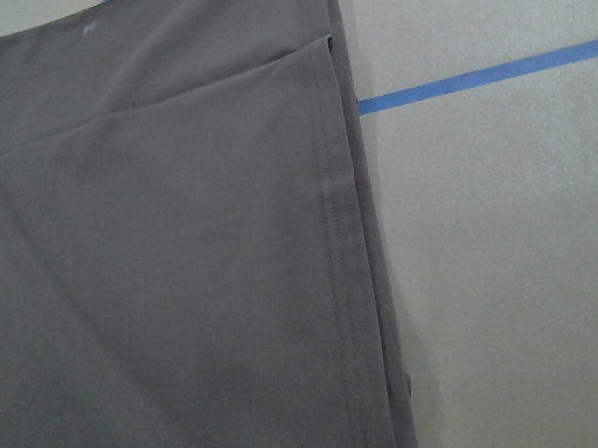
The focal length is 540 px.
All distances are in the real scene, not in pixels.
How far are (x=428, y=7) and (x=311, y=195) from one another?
138 millimetres

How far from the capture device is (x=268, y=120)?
1.140 feet

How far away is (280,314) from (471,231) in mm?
111

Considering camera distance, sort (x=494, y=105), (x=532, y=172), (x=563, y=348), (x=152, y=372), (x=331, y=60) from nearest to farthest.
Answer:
(x=563, y=348), (x=532, y=172), (x=494, y=105), (x=152, y=372), (x=331, y=60)

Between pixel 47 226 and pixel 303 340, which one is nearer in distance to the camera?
pixel 303 340

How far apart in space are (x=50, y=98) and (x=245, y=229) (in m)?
0.23

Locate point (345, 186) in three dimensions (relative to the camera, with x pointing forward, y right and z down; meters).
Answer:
(0.310, 0.027, -0.022)

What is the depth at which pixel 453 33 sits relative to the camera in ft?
1.05

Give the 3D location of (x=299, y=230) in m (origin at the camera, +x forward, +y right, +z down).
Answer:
(0.311, 0.000, 0.004)

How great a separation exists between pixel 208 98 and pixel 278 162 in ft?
0.27

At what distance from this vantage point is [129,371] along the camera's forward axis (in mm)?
321

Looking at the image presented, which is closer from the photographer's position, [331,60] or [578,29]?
[578,29]

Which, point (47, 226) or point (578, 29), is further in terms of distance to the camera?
point (47, 226)

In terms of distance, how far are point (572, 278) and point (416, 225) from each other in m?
0.08

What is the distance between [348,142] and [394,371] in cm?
13.4

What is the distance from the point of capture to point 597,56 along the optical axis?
281 mm

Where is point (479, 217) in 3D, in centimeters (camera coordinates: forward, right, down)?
(27.5, 9.3, -0.3)

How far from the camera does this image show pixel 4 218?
41.0 cm

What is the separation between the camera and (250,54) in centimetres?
37.5

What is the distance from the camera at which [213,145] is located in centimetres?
35.9

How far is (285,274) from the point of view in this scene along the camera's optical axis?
304 mm

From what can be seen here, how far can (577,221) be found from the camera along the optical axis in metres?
0.26

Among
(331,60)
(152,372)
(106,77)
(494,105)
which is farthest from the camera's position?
(106,77)
